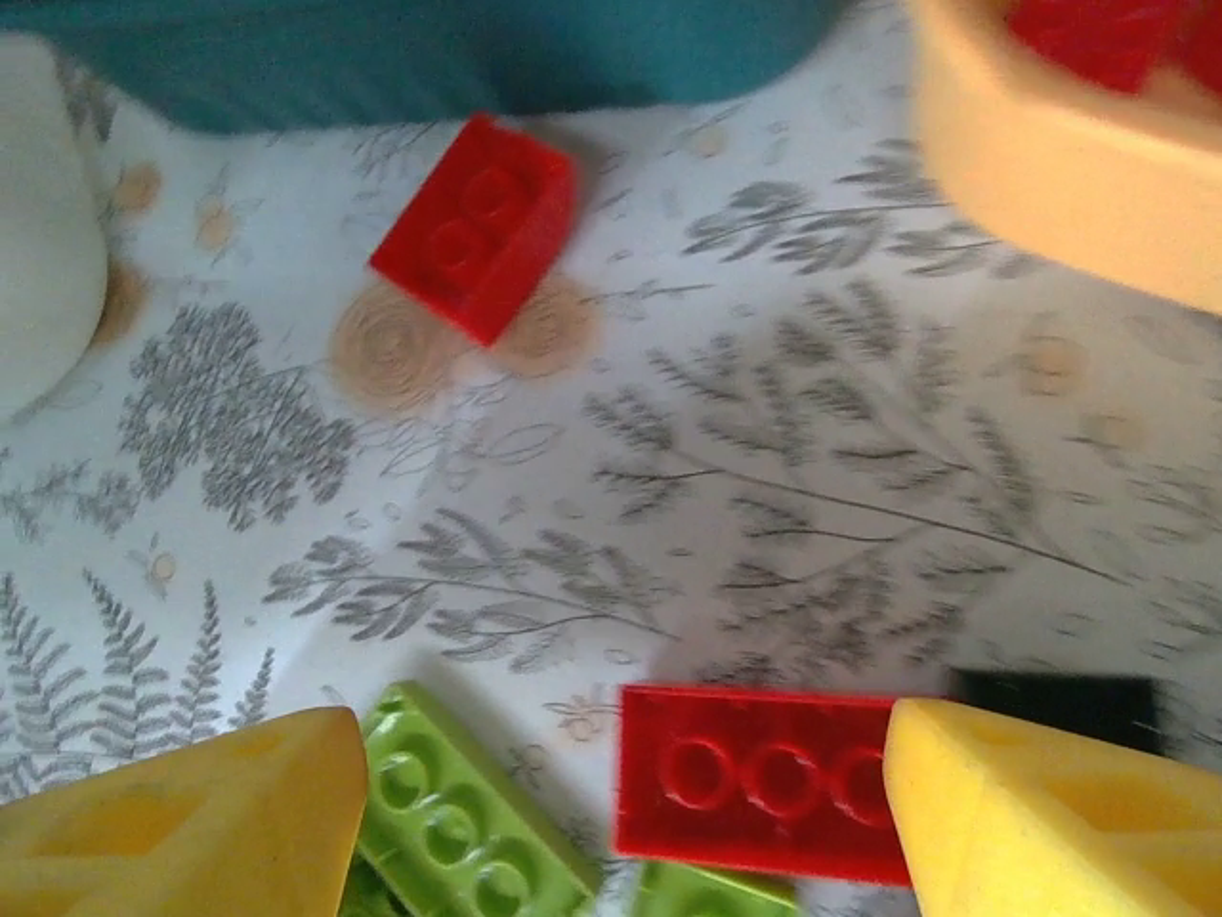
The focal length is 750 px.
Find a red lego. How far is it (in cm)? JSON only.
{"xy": [762, 780], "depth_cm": 14.0}
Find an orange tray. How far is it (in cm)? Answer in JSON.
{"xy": [1072, 172], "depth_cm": 12.2}
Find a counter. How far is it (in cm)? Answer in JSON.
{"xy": [802, 478], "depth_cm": 17.0}
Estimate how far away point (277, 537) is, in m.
0.200
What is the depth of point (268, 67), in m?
0.183
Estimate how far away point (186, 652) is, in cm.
20.0
